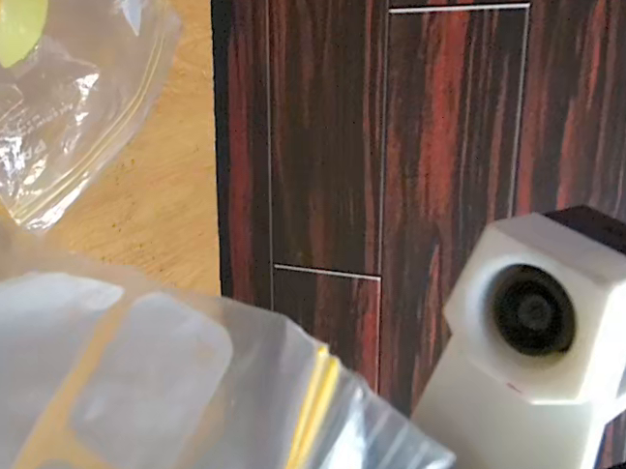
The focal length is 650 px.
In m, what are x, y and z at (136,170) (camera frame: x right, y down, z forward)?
(-0.130, -0.043, 0.467)

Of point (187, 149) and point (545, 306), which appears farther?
point (187, 149)

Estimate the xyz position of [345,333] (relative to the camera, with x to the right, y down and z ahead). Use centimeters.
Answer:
(3.0, 9.5, 66.5)

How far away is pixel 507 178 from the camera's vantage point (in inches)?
22.96

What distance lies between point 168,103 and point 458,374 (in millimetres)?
395

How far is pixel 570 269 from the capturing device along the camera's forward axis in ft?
0.46

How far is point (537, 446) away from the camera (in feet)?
0.51

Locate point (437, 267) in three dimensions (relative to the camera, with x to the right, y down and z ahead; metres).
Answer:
(0.112, 0.030, 0.621)

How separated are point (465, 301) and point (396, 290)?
0.49m

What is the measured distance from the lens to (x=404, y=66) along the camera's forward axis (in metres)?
0.58

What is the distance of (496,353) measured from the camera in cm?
15.1

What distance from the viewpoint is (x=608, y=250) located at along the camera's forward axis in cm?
15.1

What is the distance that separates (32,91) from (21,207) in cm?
5.9

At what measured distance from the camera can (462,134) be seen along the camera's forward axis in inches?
22.94

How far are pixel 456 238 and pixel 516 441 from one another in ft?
1.51

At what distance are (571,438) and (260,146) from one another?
0.51 m

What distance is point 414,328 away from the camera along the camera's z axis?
0.64m

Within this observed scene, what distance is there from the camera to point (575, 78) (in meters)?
0.55

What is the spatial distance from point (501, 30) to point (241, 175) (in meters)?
0.26
